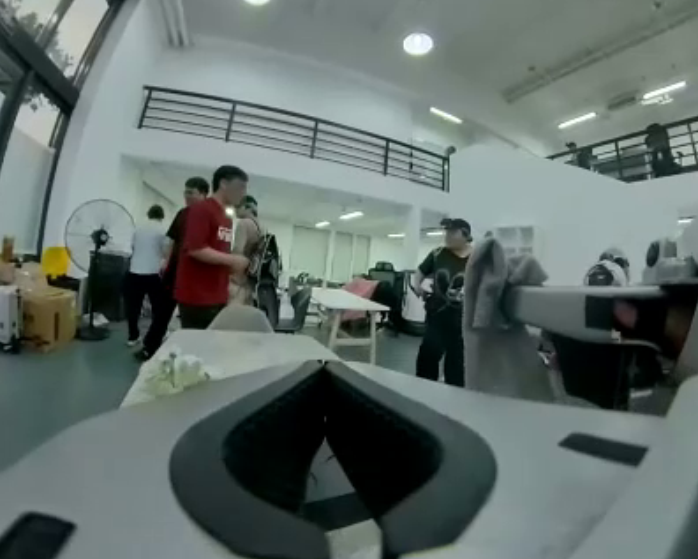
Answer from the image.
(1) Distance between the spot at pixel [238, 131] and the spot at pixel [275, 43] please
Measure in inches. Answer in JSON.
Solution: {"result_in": 72.5}
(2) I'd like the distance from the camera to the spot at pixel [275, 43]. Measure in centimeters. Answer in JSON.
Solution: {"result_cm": 338.4}
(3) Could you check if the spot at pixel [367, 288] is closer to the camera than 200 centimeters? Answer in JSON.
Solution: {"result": false}
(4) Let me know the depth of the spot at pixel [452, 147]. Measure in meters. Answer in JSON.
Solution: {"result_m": 5.036}
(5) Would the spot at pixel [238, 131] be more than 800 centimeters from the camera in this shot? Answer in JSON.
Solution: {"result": false}
